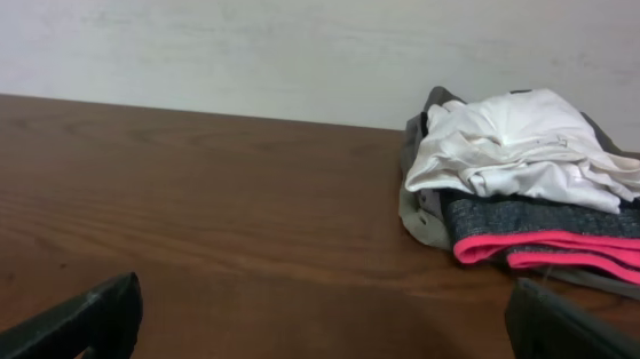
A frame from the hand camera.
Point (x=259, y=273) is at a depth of 33 cm.
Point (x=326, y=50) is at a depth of 56 cm.
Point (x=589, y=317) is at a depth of 7 cm.
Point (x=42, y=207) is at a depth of 40 cm.
